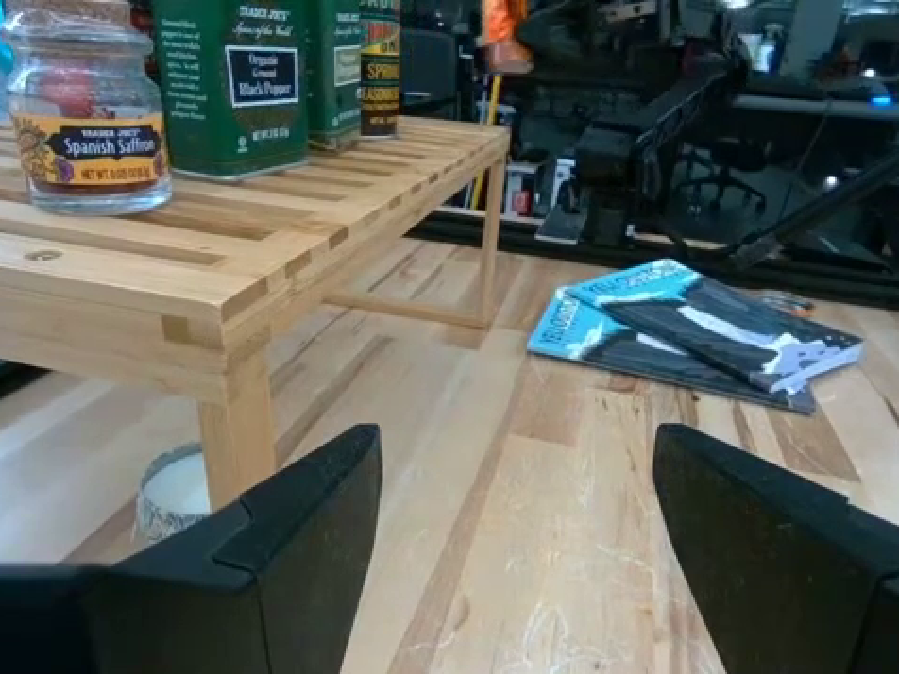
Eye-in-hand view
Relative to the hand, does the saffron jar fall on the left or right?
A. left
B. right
A.
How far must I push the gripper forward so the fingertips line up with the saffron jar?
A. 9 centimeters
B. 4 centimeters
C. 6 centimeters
A.
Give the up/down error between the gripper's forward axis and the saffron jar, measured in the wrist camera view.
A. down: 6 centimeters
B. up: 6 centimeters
B.
